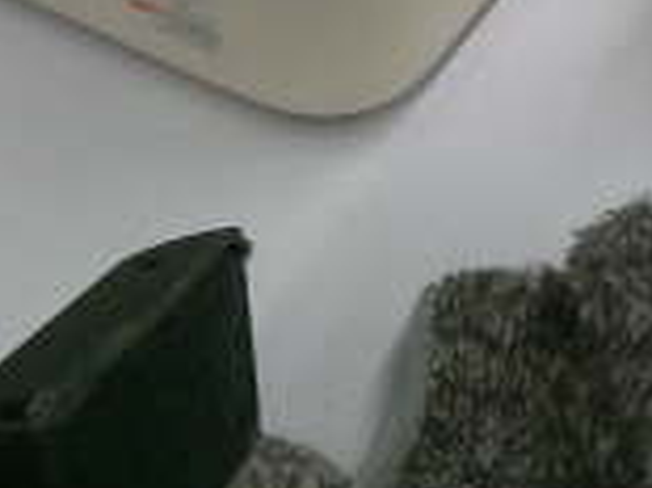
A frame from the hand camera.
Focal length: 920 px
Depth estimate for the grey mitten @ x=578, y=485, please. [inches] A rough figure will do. About 6 inches.
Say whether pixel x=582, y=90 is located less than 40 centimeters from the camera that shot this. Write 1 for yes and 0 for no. 1
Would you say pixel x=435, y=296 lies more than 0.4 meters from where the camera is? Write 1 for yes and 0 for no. 0
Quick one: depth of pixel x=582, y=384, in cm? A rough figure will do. About 17 centimeters.
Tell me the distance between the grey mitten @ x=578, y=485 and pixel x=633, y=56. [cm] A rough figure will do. About 13 centimeters.
